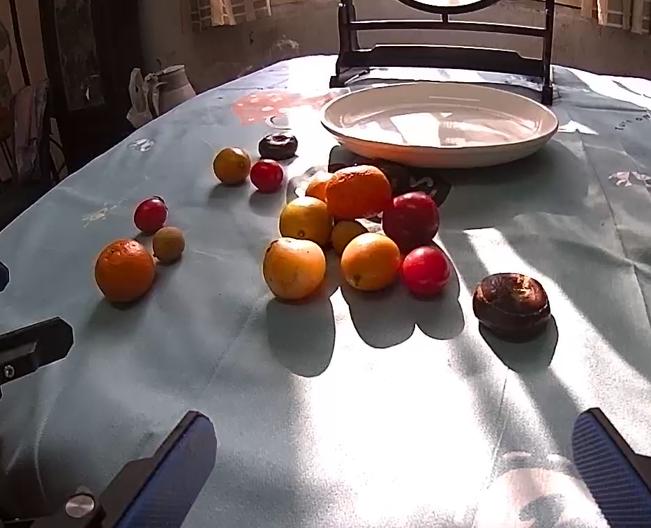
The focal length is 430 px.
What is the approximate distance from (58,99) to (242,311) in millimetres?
2073

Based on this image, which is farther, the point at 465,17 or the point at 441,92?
the point at 465,17

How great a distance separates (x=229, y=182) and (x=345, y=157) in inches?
4.66

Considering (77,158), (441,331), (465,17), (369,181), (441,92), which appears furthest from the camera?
(77,158)

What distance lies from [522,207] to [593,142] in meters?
0.183

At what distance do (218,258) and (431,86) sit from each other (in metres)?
0.383

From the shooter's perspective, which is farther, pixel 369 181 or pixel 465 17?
pixel 465 17

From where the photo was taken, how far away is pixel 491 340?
0.699 ft

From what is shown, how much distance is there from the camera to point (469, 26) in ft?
1.958

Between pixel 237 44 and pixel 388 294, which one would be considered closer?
pixel 388 294

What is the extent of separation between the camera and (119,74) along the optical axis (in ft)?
4.968

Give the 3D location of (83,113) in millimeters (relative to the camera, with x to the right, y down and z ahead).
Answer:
(-1126, -686, 1654)

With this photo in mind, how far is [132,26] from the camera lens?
4.810 ft

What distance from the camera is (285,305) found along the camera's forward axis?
0.860 feet

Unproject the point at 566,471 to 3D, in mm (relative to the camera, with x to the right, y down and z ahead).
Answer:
(95, 85, 139)

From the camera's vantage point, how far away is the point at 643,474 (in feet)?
0.208

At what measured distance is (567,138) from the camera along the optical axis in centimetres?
41.8

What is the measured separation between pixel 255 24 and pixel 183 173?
1.186 meters

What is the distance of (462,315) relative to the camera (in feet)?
0.761

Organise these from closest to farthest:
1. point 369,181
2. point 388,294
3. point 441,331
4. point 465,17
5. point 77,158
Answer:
point 441,331 < point 388,294 < point 369,181 < point 465,17 < point 77,158

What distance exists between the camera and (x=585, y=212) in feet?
0.975

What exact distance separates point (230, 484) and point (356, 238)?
15.8cm

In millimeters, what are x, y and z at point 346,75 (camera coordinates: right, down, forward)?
(27, -331, 704)
